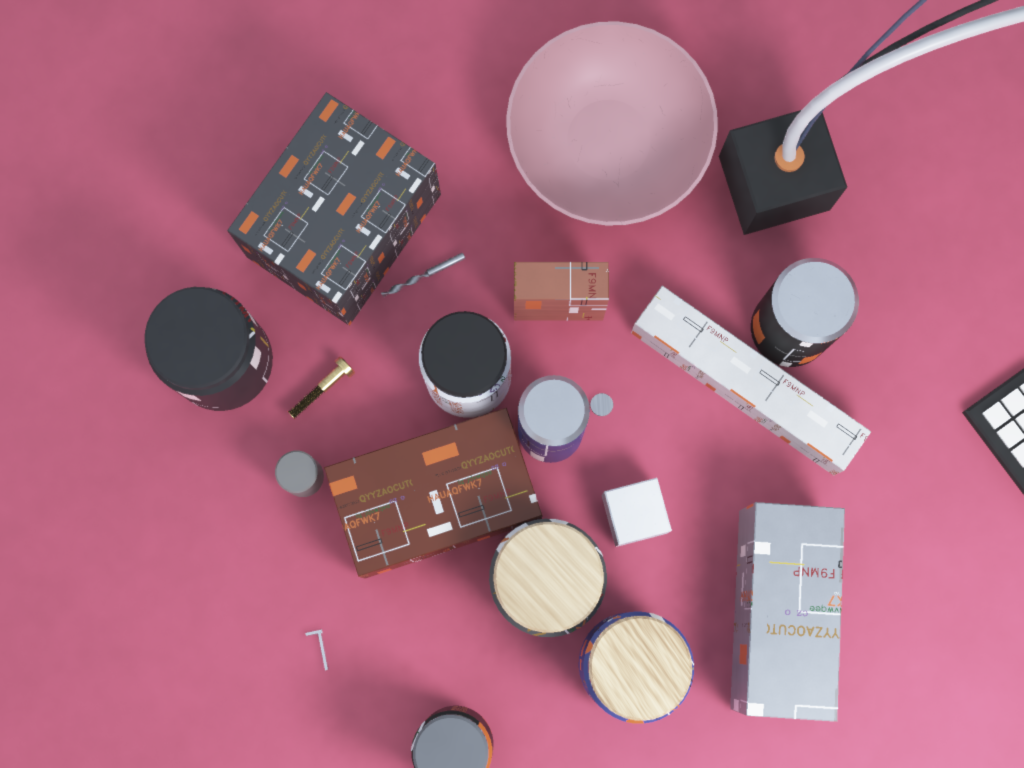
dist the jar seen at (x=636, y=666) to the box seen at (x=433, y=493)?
Around 0.21 m, point to point.
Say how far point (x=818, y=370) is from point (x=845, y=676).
0.25 m or so.
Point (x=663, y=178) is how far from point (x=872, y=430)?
Around 0.27 m, point to point.
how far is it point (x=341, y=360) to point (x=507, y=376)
Straight line: 0.15 m.
